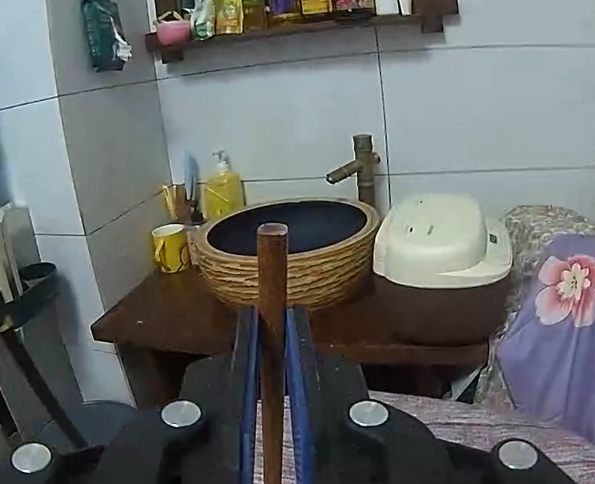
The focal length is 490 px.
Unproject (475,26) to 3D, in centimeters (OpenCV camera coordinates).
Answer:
(42.2, -49.0, 99.2)

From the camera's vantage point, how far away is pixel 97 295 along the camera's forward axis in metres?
1.015

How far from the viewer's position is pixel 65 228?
972 mm

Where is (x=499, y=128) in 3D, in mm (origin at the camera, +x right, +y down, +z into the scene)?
(487, -263, 1068)

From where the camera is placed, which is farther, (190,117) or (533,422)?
(190,117)

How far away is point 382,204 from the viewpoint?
120.7 centimetres

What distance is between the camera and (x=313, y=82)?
113.3cm

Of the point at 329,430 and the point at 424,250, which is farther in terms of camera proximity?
the point at 424,250

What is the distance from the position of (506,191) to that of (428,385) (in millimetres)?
555

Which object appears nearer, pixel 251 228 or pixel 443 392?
pixel 443 392

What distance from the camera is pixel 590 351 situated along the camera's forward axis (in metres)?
0.672

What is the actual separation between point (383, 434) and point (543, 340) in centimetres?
76.0

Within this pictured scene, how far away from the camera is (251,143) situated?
4.025 feet

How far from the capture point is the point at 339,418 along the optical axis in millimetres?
83

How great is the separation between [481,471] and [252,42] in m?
1.193

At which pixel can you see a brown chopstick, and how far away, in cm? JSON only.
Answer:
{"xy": [272, 272], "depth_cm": 11.4}

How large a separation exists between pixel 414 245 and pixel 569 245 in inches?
12.49

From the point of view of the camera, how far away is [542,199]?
1103mm
